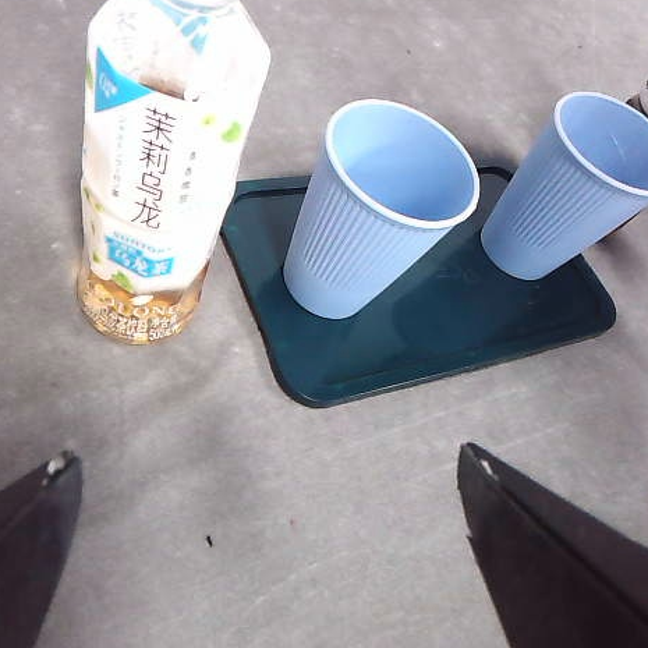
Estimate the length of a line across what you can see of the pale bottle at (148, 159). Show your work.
Physical size ≈ 6.3 cm
Edge pixels: (83, 157), (240, 163)
Apparent size = √((240 - 83)² + (163 - 157)²) = 157 px
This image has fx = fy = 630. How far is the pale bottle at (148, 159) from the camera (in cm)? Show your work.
Depth = focal length × physical size / apparent size = 630 × 6.3 / 157 = 25.3 cm
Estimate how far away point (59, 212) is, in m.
0.383
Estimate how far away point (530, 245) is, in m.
0.436
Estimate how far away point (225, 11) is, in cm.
21.3
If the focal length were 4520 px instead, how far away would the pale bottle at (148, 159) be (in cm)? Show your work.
Depth = focal length × physical size / apparent size = 4520 × 6.3 / 157 = 181.4 cm
